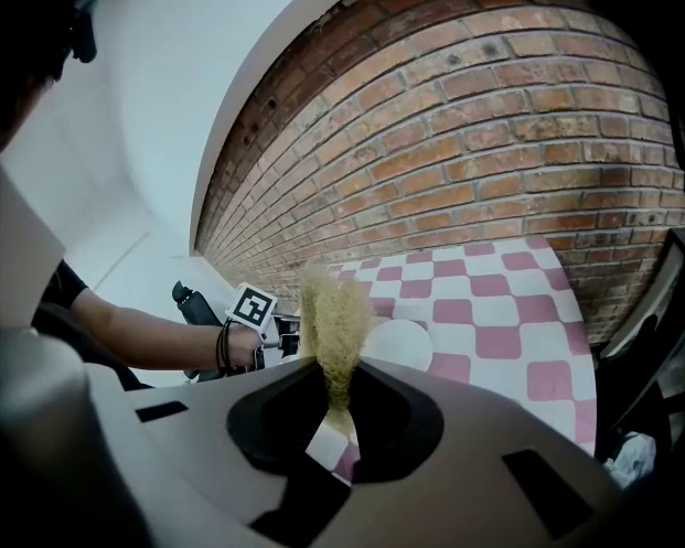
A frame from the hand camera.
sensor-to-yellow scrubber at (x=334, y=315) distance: 8.3 cm
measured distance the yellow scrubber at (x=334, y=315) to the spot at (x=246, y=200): 88.4 cm
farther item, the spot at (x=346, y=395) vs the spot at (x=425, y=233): the spot at (x=425, y=233)
